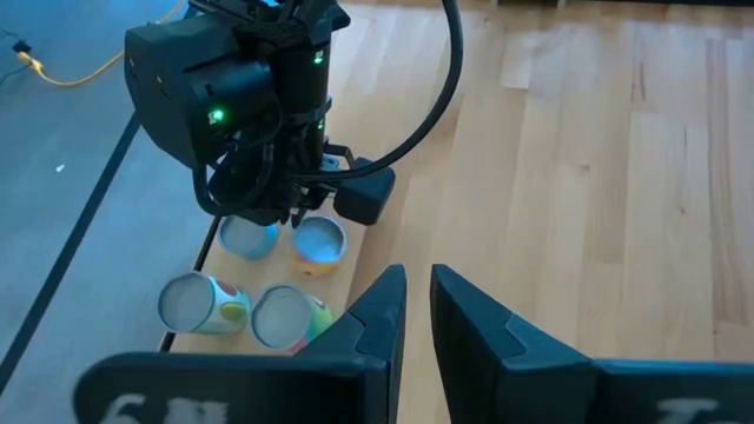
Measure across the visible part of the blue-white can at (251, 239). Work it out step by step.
Real size ≈ 7.2 cm
Endpoints: (218, 232), (274, 244)
Apparent size = √((274 − 218)² + (244 − 232)²) = 57 px
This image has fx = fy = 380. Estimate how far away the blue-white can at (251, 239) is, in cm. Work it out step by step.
Distance = focal length × real size ÷ apparent size = 380 × 7.2 ÷ 57 = 48.0 cm
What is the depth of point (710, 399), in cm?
3.5
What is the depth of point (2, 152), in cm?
188.0
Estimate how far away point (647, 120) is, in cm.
52.8
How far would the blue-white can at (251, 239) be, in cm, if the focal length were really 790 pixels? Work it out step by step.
Distance = focal length × real size ÷ apparent size = 790 × 7.2 ÷ 57 = 99.8 cm
